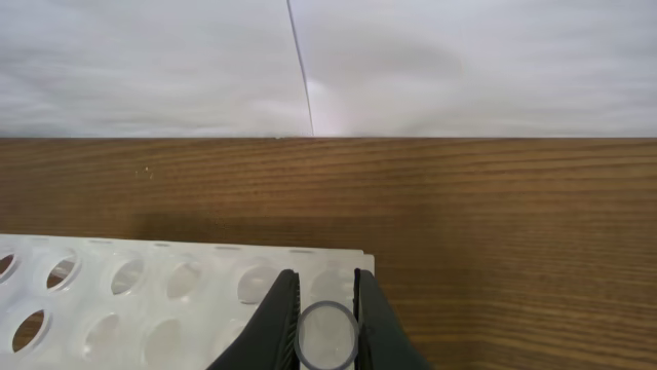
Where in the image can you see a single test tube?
[326, 336]

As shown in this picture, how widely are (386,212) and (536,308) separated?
0.364 feet

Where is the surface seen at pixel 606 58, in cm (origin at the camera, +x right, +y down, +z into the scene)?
(18.0, -8.5, 21.5)

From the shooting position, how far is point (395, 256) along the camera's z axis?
23.0 centimetres

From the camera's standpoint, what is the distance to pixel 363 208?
0.254m

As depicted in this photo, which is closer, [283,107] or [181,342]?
[181,342]

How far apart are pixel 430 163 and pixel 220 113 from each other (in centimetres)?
18.3

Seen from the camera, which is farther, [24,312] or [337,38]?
[337,38]

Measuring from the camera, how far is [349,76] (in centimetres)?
24.7

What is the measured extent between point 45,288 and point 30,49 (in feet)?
0.707

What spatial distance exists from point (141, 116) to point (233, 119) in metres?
0.088

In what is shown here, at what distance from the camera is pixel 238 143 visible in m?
0.307

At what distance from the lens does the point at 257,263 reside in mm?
136

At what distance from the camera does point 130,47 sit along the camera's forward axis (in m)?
0.244

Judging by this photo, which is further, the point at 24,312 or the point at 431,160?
the point at 431,160

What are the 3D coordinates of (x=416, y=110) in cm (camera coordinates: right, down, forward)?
(6.9, -6.2, 26.6)

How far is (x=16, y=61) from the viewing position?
0.266 metres

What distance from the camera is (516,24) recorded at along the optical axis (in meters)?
0.203
